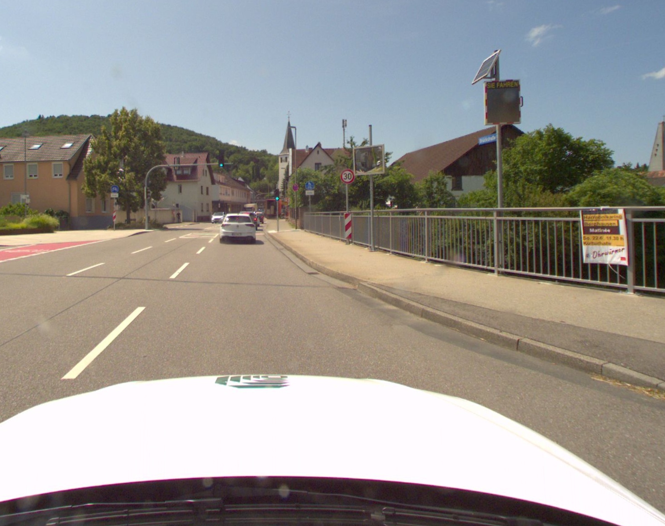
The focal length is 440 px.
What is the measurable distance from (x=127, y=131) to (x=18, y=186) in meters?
13.6

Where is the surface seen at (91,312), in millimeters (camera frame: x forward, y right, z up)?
(6231, -3615, -766)

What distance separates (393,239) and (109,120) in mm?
33638

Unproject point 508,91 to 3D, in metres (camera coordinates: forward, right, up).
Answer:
(9.10, 3.33, 3.31)

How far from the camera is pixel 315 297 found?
783 cm

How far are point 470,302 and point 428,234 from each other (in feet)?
15.4

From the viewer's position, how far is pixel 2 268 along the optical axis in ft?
34.1

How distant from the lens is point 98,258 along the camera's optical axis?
1325 cm

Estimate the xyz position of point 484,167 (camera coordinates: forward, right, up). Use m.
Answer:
(46.46, 14.45, 9.39)

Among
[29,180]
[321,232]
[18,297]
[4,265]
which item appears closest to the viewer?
[18,297]

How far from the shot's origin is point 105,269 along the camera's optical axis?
425 inches

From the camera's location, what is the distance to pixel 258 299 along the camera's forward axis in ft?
24.7

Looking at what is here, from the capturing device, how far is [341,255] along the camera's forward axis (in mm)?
13375

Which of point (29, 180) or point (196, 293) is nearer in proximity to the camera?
point (196, 293)

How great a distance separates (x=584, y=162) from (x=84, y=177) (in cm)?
4019

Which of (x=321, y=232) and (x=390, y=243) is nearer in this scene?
(x=390, y=243)

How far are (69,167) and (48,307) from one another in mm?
38383

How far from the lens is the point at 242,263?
503 inches

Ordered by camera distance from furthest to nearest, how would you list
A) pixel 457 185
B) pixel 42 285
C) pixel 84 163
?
1. pixel 457 185
2. pixel 84 163
3. pixel 42 285

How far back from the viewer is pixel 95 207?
4087 cm

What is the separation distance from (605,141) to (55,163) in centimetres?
4376

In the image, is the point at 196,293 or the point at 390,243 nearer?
the point at 196,293

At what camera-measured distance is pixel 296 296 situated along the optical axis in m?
7.86
